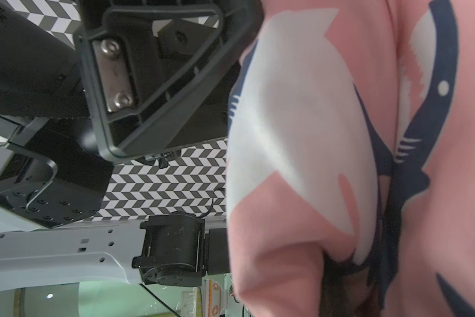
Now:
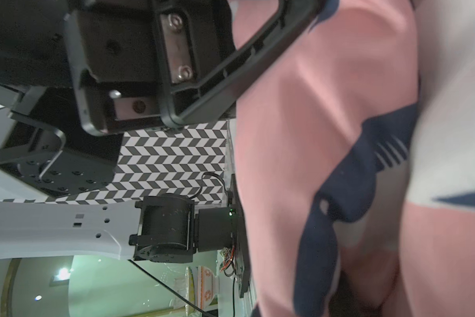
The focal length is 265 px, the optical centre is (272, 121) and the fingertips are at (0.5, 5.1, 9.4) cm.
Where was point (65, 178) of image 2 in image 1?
[52, 208]
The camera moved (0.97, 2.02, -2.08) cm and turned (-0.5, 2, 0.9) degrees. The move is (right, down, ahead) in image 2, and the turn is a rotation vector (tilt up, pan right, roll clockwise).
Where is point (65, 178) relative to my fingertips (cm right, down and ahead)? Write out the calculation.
Same point in image 1: (52, 208)
Lens distortion: small
Corrected for the turn = (52, 208) rotated by (0.5, -2, -0.9) degrees = (38, 212)
Disparity in y = 212 - 178 = 34 px
Pixels from centre = 212 - 121 = 91 px
Depth = (focal length * move down - pixels from centre * move ahead) / disparity = (265 * 2.02 - 91 * (-2.08)) / 34 = (535.3 - (-189.28)) / 34 = 724.58 / 34 = 21.3 cm
Right of the camera: about -16.7 cm
Down from the camera: about 4.3 cm
From the fingertips = (right, down, depth) - fingertips = (-16.7, 4.3, 21.3) - (0.5, 5.1, 9.4) = (-17.2, -0.8, 11.9) cm
Would closing now pinch that exact spot? no
